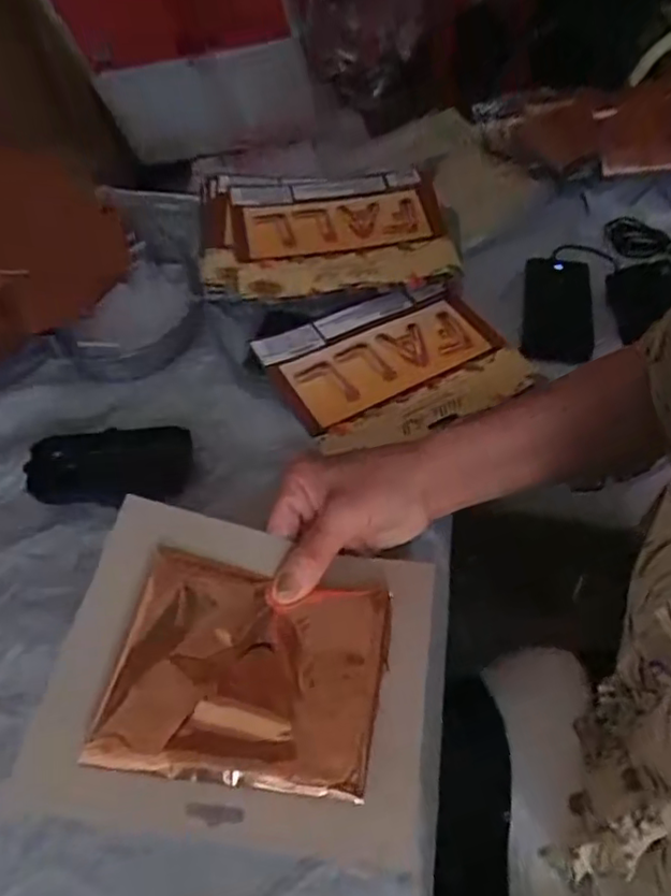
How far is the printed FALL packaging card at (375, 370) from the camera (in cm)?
54.5
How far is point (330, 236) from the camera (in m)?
0.604
